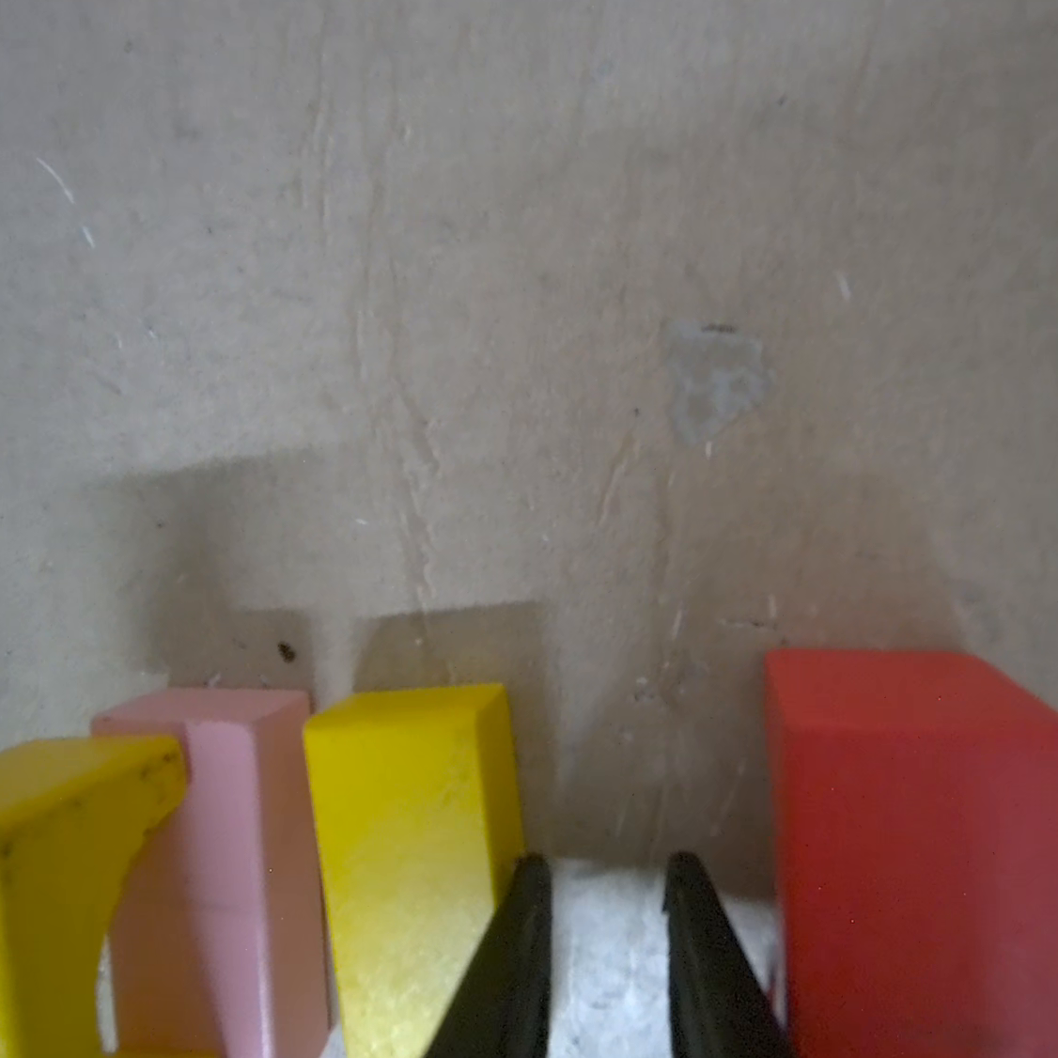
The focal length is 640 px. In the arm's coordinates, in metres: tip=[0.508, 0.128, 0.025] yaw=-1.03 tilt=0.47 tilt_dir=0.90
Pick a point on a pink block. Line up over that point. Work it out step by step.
Pink block: at (235, 851)
Where the gripper would land: (607, 859)
Offset right in the image ~ -0.054 m
Offset up in the image ~ 0.006 m
Image right, in the arm's axes = (cos(yaw), sin(yaw)) = (cos(-1.03), sin(-1.03)) = (0.515, -0.857)
Image up, in the arm's axes = (-sin(yaw), cos(yaw)) = (0.857, 0.515)
Move = offset right * image right + offset up * image up = -0.054 * (0.515, -0.857) + 0.006 * (0.857, 0.515) = (-0.023, 0.049) m
Target = tip + move = (0.508, 0.128) + (-0.023, 0.049) = (0.485, 0.177) m
Length of the move = sqrt((-0.023)**2 + 0.049**2) = 0.054 m
Lined up before the move (within 0.02 m)? 0.054 >= 0.02, so no
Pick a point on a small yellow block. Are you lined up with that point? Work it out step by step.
Small yellow block: at (415, 851)
Where the gripper would land: (607, 859)
Offset right in the image ~ -0.025 m
Offset up in the image ~ 0.008 m
Image right, in the arm's axes = (cos(yaw), sin(yaw)) = (cos(-1.03), sin(-1.03)) = (0.515, -0.857)
Image up, in the arm's axes = (-sin(yaw), cos(yaw)) = (0.857, 0.515)
Move = offset right * image right + offset up * image up = -0.025 * (0.515, -0.857) + 0.008 * (0.857, 0.515) = (-0.006, 0.026) m
Target = tip + move = (0.508, 0.128) + (-0.006, 0.026) = (0.502, 0.154) m
Length of the move = sqrt((-0.006)**2 + 0.026**2) = 0.027 m
Lined up (within 0.02 m)? 0.027 >= 0.02, so no
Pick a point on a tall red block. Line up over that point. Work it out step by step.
Tall red block: at (923, 851)
Where the gripper would land: (607, 859)
Offset right in the image ~ 0.039 m
Offset up in the image ~ 0.020 m
Image right, in the arm's axes = (cos(yaw), sin(yaw)) = (cos(-1.03), sin(-1.03)) = (0.515, -0.857)
Image up, in the arm's axes = (-sin(yaw), cos(yaw)) = (0.857, 0.515)
Move = offset right * image right + offset up * image up = 0.039 * (0.515, -0.857) + 0.020 * (0.857, 0.515) = (0.037, -0.023) m
Target = tip + move = (0.508, 0.128) + (0.037, -0.023) = (0.545, 0.105) m
Length of the move = sqrt(0.037**2 + (-0.023)**2) = 0.044 m
Lined up before the move (within 0.02 m)? 0.044 >= 0.02, so no
